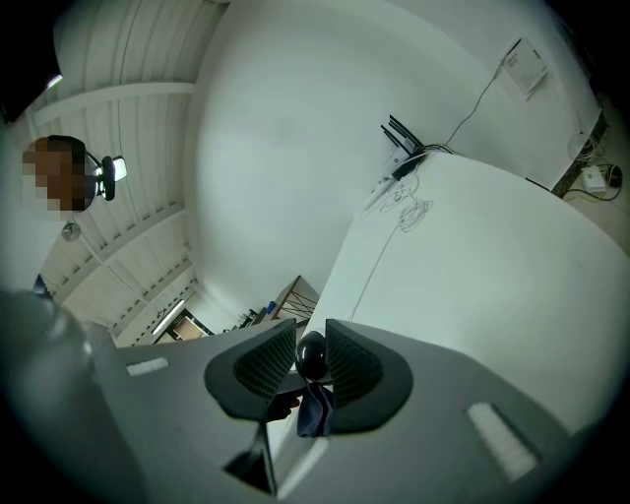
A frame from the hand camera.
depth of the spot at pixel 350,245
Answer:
66.2 cm
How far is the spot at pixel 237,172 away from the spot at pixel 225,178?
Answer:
18.8 cm
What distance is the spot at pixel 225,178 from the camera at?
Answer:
124.1 cm
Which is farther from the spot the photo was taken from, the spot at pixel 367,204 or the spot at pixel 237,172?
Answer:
the spot at pixel 237,172
